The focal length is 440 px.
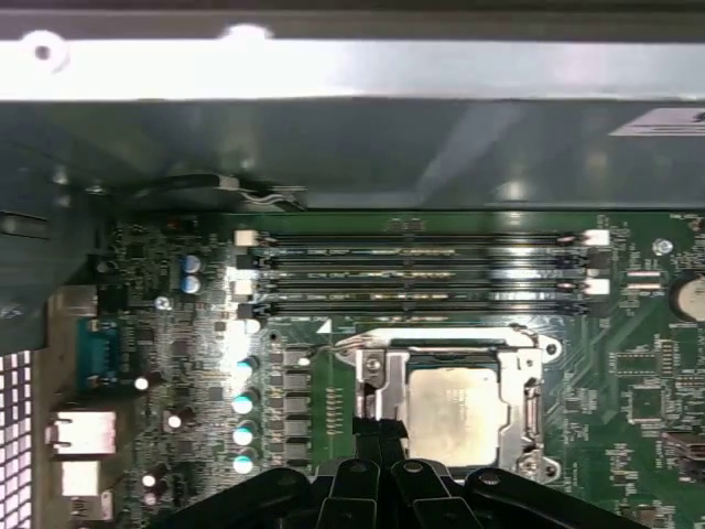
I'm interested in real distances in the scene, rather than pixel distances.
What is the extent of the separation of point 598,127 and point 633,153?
29mm

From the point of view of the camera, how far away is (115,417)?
171 mm

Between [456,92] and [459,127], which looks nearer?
[456,92]

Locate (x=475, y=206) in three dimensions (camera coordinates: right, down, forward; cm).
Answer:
(5.7, -2.9, 19.8)

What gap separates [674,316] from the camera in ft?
0.661

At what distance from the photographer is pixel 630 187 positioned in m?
0.159

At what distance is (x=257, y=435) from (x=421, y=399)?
3.01 inches

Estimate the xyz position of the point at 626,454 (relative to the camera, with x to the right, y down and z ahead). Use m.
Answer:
(0.128, 0.086, 0.201)

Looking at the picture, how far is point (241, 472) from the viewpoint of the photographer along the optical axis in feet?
0.628

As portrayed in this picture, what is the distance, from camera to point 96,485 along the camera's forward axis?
6.75 inches

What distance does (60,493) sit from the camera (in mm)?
171

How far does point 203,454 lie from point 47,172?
0.137 m

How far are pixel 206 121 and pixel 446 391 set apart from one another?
0.487ft

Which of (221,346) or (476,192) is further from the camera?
(221,346)

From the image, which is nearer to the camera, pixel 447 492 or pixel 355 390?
pixel 447 492

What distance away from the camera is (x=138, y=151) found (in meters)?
0.116

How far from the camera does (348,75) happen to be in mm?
50
